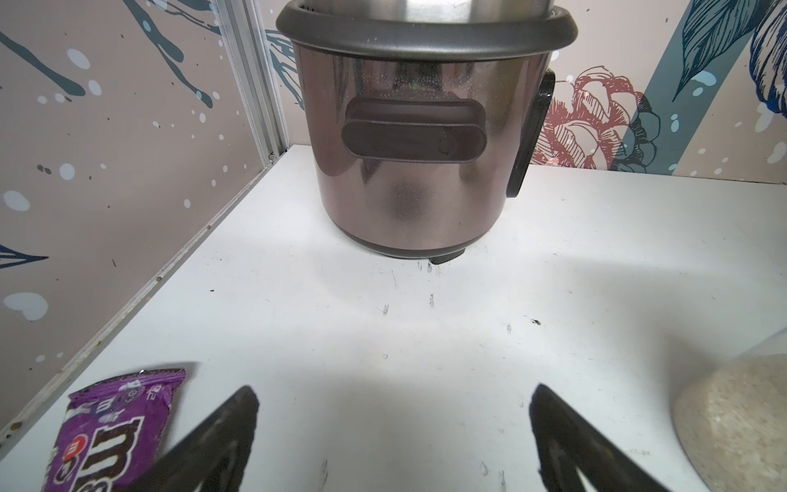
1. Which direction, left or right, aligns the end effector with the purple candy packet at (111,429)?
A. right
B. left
B.
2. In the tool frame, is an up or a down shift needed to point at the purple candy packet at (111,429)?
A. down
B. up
A.
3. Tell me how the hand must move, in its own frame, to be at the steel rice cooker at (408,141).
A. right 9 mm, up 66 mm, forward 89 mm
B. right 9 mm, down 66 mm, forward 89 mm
A.
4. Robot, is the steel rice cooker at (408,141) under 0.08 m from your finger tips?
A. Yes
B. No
B.
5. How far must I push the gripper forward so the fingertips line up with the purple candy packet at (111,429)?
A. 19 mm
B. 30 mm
B.
